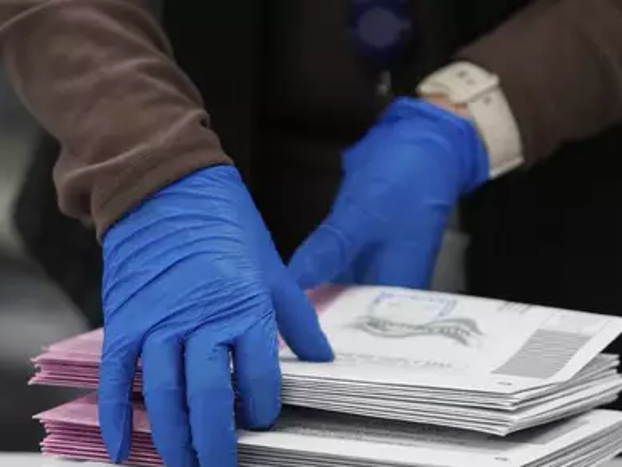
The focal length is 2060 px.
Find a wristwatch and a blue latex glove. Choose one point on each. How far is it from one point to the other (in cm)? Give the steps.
Wristwatch: pixel (481, 109), depth ≈ 121.6 cm
Blue latex glove: pixel (199, 324), depth ≈ 99.3 cm
Difference in the image plane ≈ 19.5 cm
Depth difference = 121.6 − 99.3 = 22.3 cm
Straight-line distance = √(difference in the image plane² + depth difference²) = √(19.5² + 22.3²) = 29.6 cm
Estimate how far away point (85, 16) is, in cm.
114.7
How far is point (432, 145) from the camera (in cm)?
120.6
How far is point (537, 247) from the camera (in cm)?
139.2
